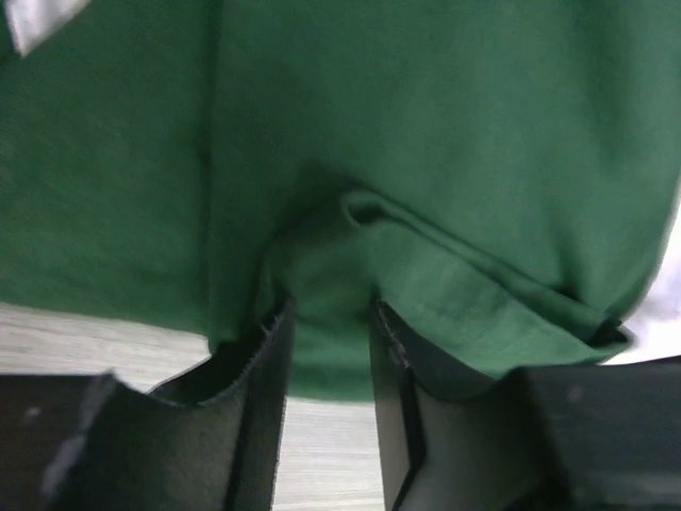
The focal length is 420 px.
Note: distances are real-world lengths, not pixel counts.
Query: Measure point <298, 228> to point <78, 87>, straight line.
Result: Roughly 6.8 centimeters.
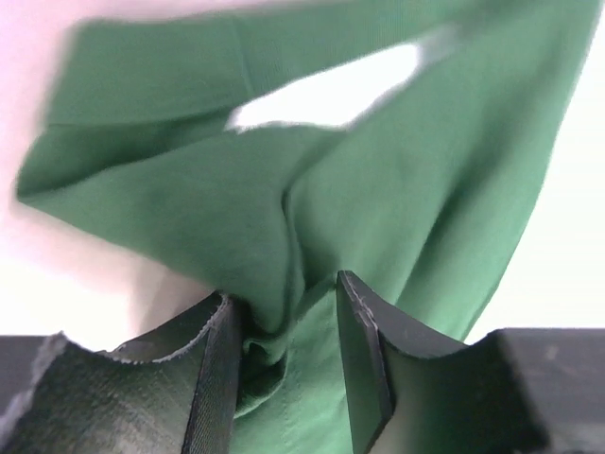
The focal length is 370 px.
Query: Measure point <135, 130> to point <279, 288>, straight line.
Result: Roughly 7.4 centimeters.
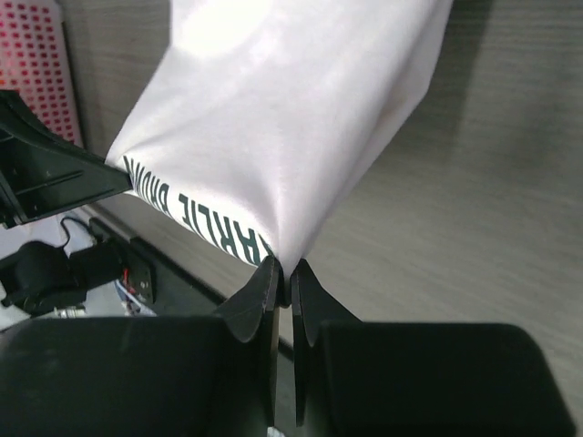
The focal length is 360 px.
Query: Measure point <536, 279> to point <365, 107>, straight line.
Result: Roughly 12.7 centimeters.
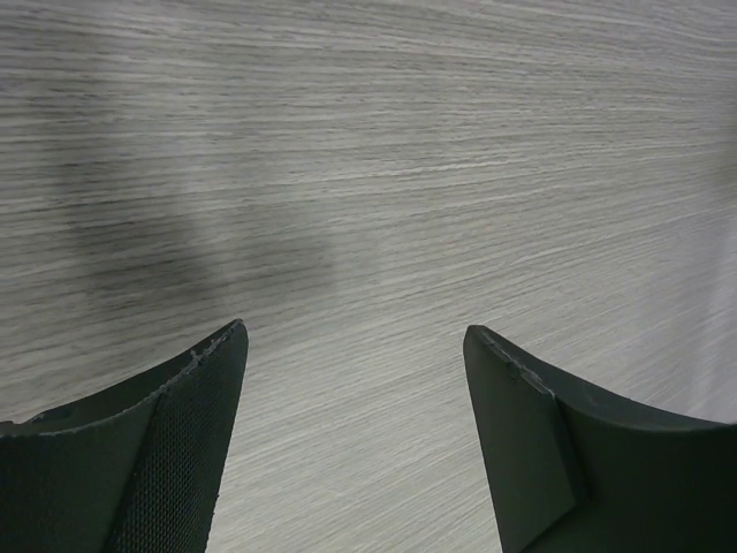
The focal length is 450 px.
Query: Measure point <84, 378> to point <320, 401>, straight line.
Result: Roughly 8.8 centimeters.
